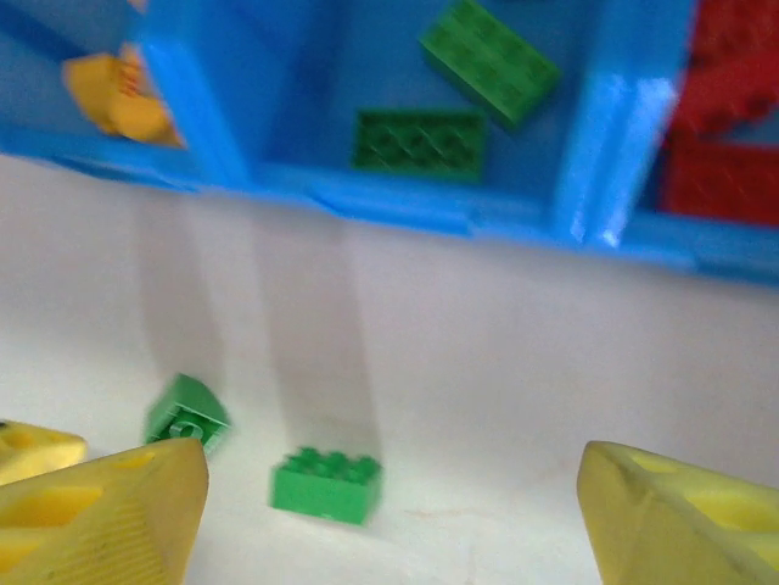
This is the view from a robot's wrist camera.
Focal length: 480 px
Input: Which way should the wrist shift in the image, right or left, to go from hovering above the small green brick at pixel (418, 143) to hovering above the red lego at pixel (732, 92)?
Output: right
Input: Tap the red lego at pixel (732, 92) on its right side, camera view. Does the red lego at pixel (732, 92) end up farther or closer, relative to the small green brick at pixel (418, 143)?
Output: closer
